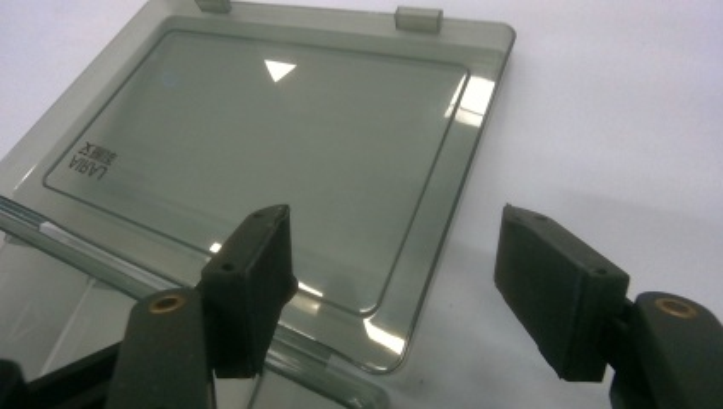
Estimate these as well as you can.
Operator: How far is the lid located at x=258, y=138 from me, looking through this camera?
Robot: 167 mm.
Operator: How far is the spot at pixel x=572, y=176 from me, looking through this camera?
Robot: 126 mm.
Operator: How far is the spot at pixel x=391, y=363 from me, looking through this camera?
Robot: 123 mm.
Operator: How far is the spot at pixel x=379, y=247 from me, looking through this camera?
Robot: 135 mm.
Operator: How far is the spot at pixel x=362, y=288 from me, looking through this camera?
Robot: 132 mm.
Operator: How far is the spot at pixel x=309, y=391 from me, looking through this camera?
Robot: 112 mm.
